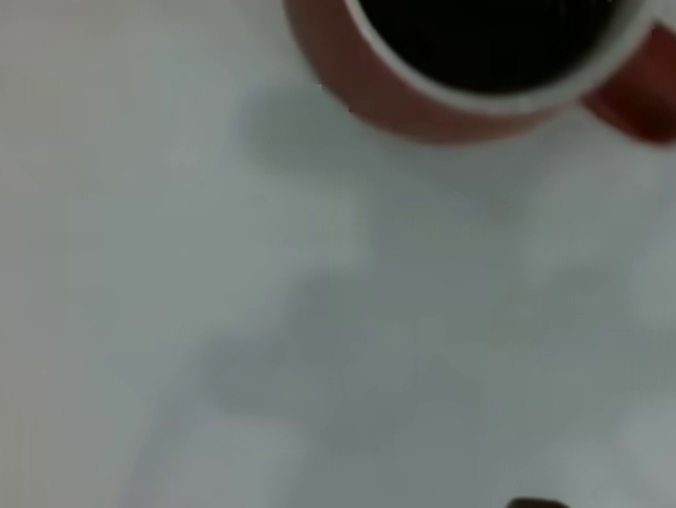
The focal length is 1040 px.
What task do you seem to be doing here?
You seem to be reaching toward a red mug on a pale surface.
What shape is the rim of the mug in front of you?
Round
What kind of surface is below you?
A smooth, pale grey or white surface
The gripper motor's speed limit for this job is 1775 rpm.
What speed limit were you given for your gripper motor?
1775 rpm
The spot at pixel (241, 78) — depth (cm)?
The camera is 32.9 centimetres from the spot at pixel (241, 78).
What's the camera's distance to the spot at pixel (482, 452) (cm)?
Looks like 34.7 centimetres.
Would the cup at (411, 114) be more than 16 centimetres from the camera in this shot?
yes
